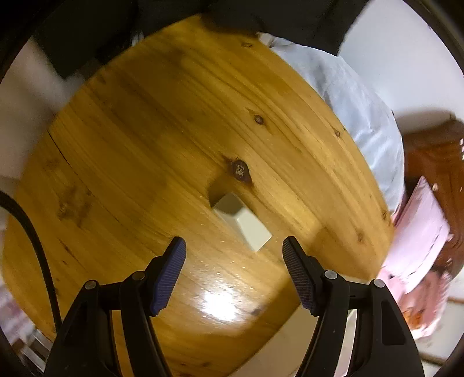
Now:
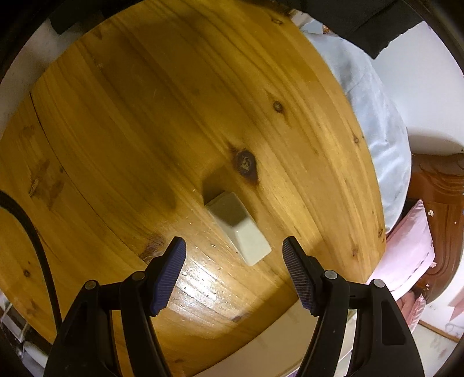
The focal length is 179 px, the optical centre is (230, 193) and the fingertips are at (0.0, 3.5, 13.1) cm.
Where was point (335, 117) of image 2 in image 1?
[313, 118]
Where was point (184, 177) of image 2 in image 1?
[191, 187]
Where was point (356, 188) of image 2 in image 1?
[347, 177]
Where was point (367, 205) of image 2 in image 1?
[363, 191]
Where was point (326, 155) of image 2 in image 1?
[310, 152]
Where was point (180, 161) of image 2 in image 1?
[186, 175]
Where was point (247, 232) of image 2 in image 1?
[251, 226]
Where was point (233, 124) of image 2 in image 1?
[224, 140]
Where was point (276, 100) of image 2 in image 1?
[256, 114]
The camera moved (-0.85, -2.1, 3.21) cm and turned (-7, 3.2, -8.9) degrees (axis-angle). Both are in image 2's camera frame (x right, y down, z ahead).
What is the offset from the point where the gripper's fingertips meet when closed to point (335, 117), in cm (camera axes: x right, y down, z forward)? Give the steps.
Same point in image 1: (313, 118)
Lens distortion: too large to triangulate
Depth by eye ~ 18.7 cm
Right of the camera ~ 13.6 cm
Down from the camera ~ -9.9 cm
Offset = (right, down, depth) - fingertips = (13.6, -9.9, 18.7) - (0.0, 3.5, 13.1) = (13.6, -13.4, 5.6) cm
Would the fingertips close on that exact spot? no
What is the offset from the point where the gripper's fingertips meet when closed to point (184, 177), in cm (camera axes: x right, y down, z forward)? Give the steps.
Same point in image 1: (191, 187)
Lens distortion: small
Corrected for the turn = (191, 187) rotated by (7, -3.2, 8.9) degrees = (183, 158)
Shift in y = 158 - 177 = -19 px
Pixels from centre = 158 - 193 = -35 px
Depth = (focal length * move down - pixels from centre * move ahead) / shift = (179 * (-2.1) - (-35) * 3.21) / (-19) = (-375.9 - (-112.35)) / (-19) = -263.55 / (-19) = 13.9 cm
Right of the camera = (x - centre x) * depth / focal length = (184 - 230) * 13.9 / 179 = -3.6 cm
Down from the camera = (y - centre y) * depth / focal length = (177 - 193) * 13.9 / 179 = -1.2 cm
Offset = (right, down, depth) - fingertips = (-3.6, -1.2, 13.9) - (0.0, 3.5, 13.1) = (-3.6, -4.7, 0.8) cm
Would the fingertips close on that exact spot? no
